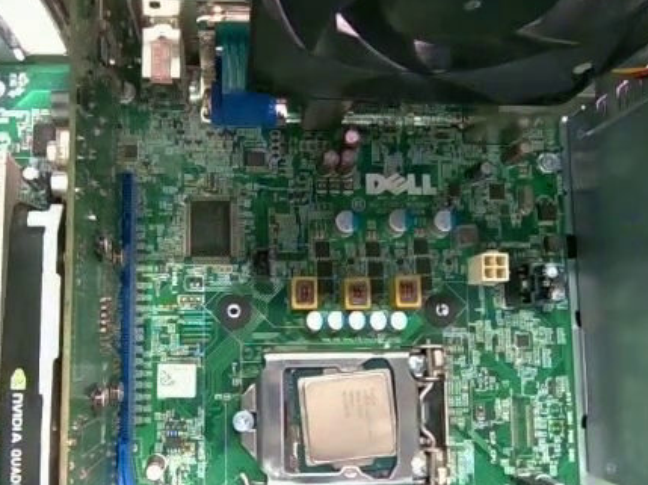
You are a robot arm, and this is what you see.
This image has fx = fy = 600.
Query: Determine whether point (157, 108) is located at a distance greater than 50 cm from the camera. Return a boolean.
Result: false
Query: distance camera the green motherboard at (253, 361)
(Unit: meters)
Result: approximately 0.206 m
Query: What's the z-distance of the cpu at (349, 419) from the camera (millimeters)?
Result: approximately 202 mm
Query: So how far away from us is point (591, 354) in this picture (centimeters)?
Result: approximately 23.0 cm
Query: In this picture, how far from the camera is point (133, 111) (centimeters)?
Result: approximately 21.4 cm
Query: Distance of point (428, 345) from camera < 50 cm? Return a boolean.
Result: true
